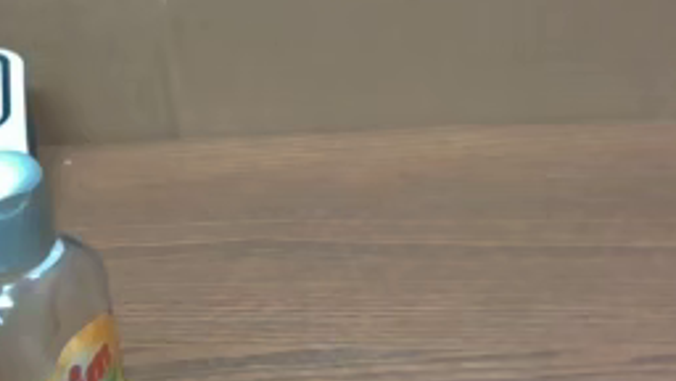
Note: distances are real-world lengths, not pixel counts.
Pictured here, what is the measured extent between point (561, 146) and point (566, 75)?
0.054 metres

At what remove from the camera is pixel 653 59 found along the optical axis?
0.602m

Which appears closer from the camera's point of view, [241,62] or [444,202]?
[444,202]

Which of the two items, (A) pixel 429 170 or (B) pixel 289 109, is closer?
(A) pixel 429 170

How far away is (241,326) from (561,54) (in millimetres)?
307

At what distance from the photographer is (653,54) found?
60.1cm

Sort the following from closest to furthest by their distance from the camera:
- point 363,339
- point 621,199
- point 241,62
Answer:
point 363,339 < point 621,199 < point 241,62

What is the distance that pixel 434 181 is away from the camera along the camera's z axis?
1.833 ft

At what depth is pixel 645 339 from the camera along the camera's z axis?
41.0 cm

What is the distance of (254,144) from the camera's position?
62.8 cm

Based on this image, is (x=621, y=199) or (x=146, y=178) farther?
(x=146, y=178)

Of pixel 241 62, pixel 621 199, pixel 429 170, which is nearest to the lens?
pixel 621 199

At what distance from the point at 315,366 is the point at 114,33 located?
1.079 feet

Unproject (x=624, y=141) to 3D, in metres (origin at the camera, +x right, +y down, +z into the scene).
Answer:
(0.183, -0.032, 0.594)

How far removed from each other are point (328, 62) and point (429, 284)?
0.219m

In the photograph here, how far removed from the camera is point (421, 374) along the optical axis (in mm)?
394

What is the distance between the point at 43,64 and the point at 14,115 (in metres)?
0.117

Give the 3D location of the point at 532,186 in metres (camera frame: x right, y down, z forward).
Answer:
(0.115, -0.003, 0.544)

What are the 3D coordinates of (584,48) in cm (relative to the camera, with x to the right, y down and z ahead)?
(16.1, -9.5, 60.1)

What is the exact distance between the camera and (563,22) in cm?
59.3

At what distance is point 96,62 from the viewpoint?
0.626m

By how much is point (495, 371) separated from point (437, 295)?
63mm

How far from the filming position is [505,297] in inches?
17.44
